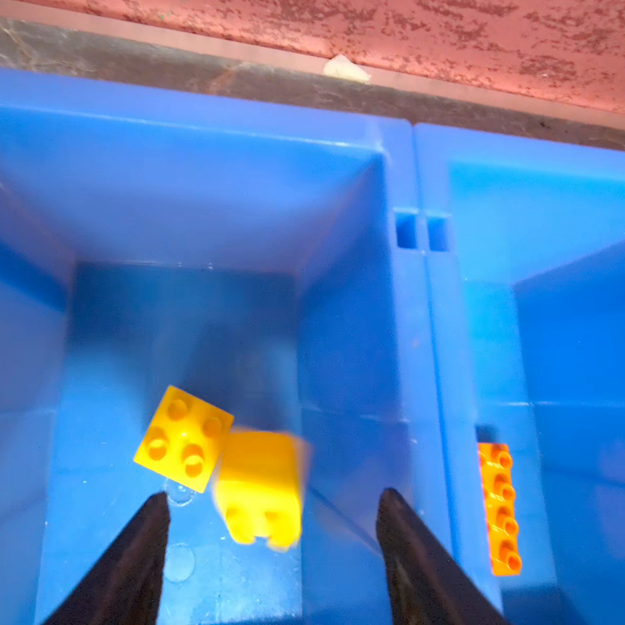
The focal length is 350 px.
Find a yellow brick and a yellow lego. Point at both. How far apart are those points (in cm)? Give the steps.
Yellow brick: pixel (258, 485), depth ≈ 14.5 cm
Yellow lego: pixel (188, 428), depth ≈ 14.9 cm
Difference across the image ≈ 3.6 cm
Depth difference = 14.9 - 14.5 = 0.4 cm
Distance = √(difference across the image² + depth difference²) = √(3.6² + 0.4²) = 3.6 cm
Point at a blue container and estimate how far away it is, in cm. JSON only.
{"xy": [80, 244], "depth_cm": 16.9}
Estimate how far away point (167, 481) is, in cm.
17.9
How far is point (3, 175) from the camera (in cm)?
11.8
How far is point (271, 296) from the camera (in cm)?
20.6
